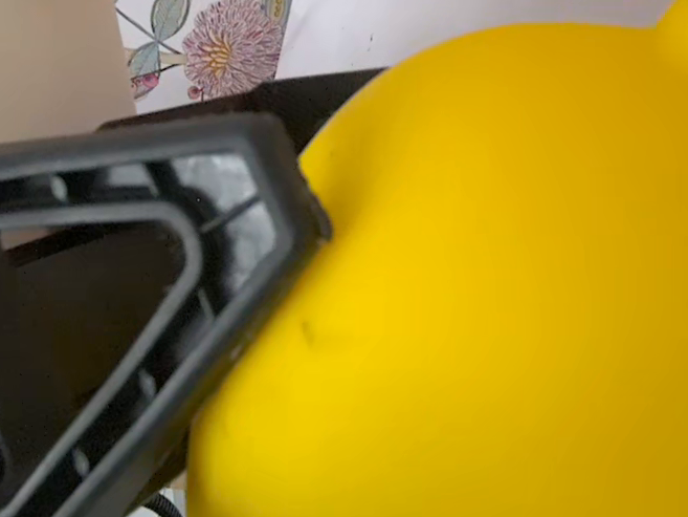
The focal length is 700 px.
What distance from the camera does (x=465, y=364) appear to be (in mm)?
69

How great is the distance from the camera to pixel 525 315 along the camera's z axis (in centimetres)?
6.8

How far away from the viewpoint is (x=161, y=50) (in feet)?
1.896

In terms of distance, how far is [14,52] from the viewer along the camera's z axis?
0.131 m

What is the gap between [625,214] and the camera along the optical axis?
70 millimetres

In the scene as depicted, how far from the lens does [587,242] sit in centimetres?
6.9

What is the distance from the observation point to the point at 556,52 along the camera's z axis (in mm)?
78

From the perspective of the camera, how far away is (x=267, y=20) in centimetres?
59.8
